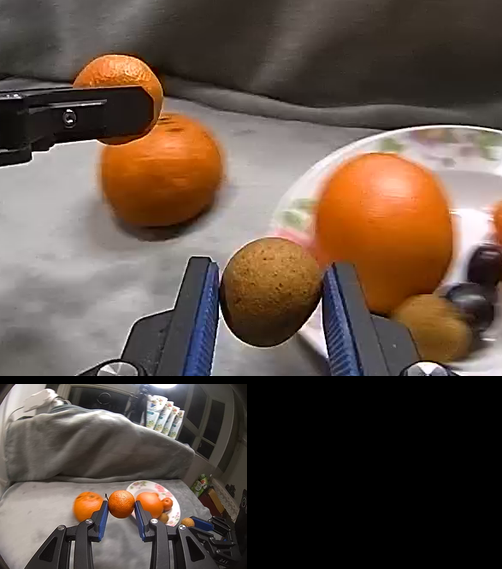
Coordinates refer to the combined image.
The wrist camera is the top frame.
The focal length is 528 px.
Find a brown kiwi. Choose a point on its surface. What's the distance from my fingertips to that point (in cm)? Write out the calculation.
Where the fingertips would meet: pixel (268, 286), depth: about 12.9 cm
Brown kiwi: pixel (267, 291), depth: about 11.7 cm
Forward = object depth - fingertip depth = 11.7 - 12.9 = -1.2 cm
Right of the fingertips: about 0.0 cm
Down from the fingertips: about -0.3 cm
Distance = sqrt(forward^2 + right^2 + down^2) = sqrt((-1.2)^2 + 0.0^2 + (-0.3)^2) = 1.2 cm
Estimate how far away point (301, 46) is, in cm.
37.1
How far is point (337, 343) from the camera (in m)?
0.096
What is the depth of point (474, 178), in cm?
28.1
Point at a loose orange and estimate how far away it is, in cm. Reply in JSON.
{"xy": [161, 170], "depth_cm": 27.7}
